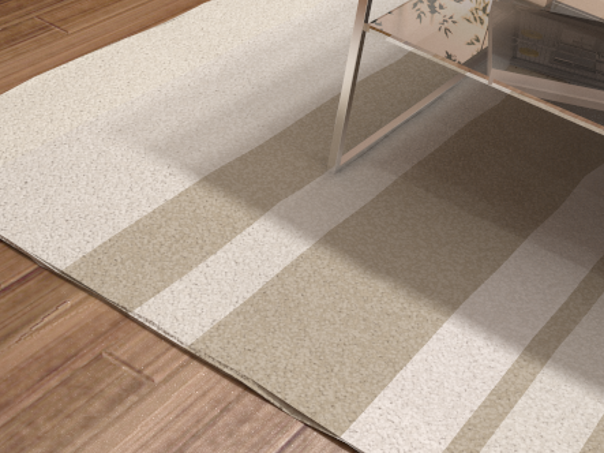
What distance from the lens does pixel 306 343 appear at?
1.57 metres

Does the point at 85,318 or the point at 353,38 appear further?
the point at 353,38

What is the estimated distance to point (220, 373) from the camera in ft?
4.98

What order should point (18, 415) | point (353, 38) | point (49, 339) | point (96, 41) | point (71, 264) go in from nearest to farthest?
point (18, 415), point (49, 339), point (71, 264), point (353, 38), point (96, 41)

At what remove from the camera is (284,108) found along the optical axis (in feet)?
6.72

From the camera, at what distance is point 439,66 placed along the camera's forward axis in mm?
2258

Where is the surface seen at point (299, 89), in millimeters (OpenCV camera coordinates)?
(-5, -240, 2107)

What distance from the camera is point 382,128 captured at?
2.02 metres

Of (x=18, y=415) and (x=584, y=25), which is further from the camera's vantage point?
(x=584, y=25)

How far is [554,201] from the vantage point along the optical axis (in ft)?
6.35

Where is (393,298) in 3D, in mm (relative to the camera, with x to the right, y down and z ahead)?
(126, 97, 1673)

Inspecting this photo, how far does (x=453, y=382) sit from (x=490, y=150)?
0.60m

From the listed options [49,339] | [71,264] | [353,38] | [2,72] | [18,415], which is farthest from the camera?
[2,72]

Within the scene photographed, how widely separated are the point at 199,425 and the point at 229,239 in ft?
1.17

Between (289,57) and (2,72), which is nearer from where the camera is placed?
(2,72)

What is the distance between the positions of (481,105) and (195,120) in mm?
531

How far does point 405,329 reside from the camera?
1.63 meters

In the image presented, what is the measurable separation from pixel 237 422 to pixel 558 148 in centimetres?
88

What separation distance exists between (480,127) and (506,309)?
1.62 feet

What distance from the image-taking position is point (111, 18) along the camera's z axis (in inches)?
88.0

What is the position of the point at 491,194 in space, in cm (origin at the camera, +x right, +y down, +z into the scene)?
(30, -5, 193)

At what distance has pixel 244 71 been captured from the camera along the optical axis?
213cm

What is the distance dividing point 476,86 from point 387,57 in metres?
0.18
